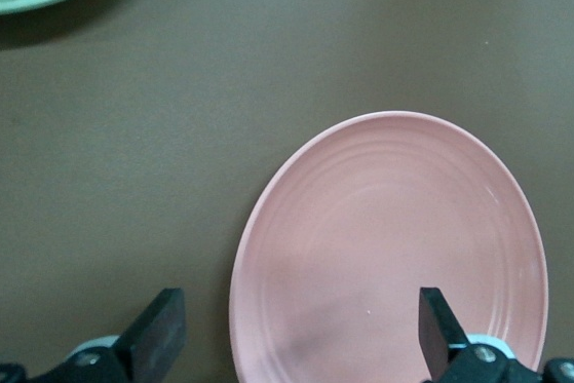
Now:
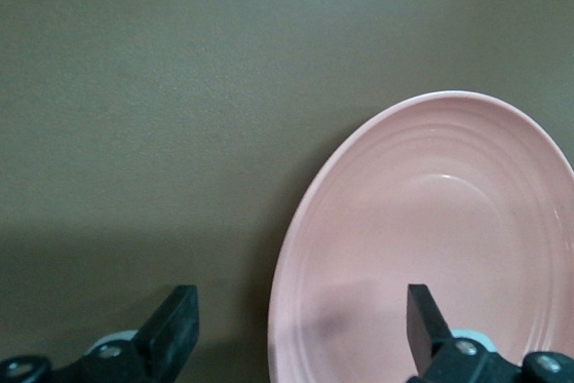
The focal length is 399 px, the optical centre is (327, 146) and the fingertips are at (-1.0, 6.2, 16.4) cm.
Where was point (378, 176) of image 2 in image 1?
[315, 201]
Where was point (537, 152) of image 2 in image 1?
[463, 146]
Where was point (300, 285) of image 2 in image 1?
[264, 314]
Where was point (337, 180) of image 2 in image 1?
[274, 216]
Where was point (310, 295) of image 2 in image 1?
[276, 319]
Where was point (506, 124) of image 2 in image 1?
[429, 130]
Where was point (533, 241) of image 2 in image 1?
[477, 221]
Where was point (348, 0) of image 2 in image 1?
[267, 54]
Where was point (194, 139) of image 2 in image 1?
[147, 212]
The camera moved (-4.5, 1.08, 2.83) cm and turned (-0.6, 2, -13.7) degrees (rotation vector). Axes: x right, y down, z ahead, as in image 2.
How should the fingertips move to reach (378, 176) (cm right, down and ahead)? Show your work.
In image 1: (315, 201)
Lens distortion: small
With the camera's turn undone = (315, 201) rotated by (0.6, -2, 13.7) degrees = (289, 191)
Disparity in x = 289 - 378 = -89 px
Pixels from centre = 289 - 327 = -38 px
Depth = (focal length * move right - pixels from centre * move ahead) / disparity = (399 * (-4.5) - (-38) * 2.83) / (-89) = (-1795.5 - (-107.54)) / (-89) = -1687.96 / (-89) = 19.0 cm
Right of the camera = (x - centre x) * depth / focal length = (378 - 327) * 19.0 / 399 = 2.4 cm
Down from the camera = (y - centre y) * depth / focal length = (176 - 146) * 19.0 / 399 = 1.4 cm
Offset = (right, down, depth) - fingertips = (2.4, 1.4, 19.0) - (-1.0, 6.2, 16.4) = (3.4, -4.8, 2.6) cm
Between the fingers? no
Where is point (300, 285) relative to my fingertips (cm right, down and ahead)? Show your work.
In image 1: (264, 314)
Lens distortion: small
With the camera's turn undone = (264, 314) rotated by (0.6, -2, 13.7) degrees = (212, 289)
Disparity in x = 212 - 300 = -88 px
Pixels from centre = 212 - 327 = -115 px
Depth = (focal length * move right - pixels from centre * move ahead) / disparity = (399 * (-4.5) - (-115) * 2.83) / (-88) = (-1795.5 - (-325.45)) / (-88) = -1470.05 / (-88) = 16.7 cm
Right of the camera = (x - centre x) * depth / focal length = (300 - 327) * 16.7 / 399 = -1.1 cm
Down from the camera = (y - centre y) * depth / focal length = (285 - 146) * 16.7 / 399 = 5.8 cm
Offset = (right, down, depth) - fingertips = (-1.1, 5.8, 16.7) - (-1.0, 6.2, 16.4) = (-0.1, -0.4, 0.3) cm
Between the fingers? yes
